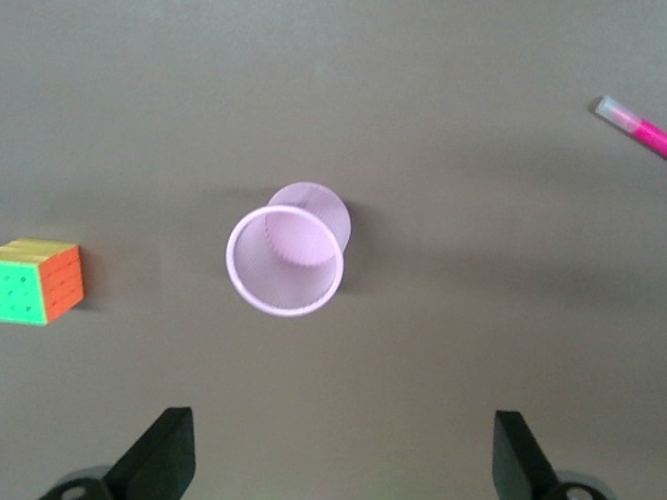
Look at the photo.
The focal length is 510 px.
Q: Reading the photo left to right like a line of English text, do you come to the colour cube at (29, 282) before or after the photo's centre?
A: before
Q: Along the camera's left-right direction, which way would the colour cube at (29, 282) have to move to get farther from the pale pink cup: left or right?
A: left
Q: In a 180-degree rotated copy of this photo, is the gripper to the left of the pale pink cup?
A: yes
